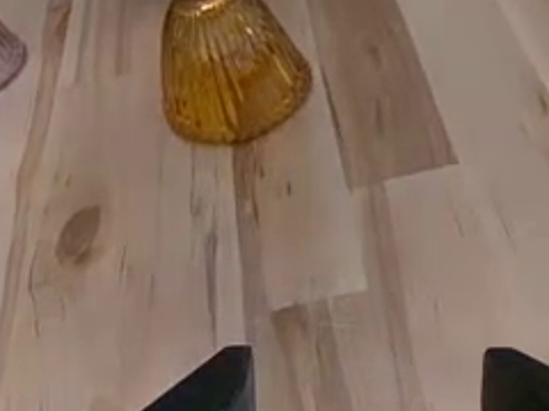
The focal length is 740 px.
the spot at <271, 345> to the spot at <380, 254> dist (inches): 2
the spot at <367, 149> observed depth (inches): 12
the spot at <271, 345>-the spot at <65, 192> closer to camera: spot at <271, 345>
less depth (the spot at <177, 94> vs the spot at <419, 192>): spot at <419, 192>
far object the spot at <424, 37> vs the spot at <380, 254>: spot at <424, 37>
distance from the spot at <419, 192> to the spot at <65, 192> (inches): 6
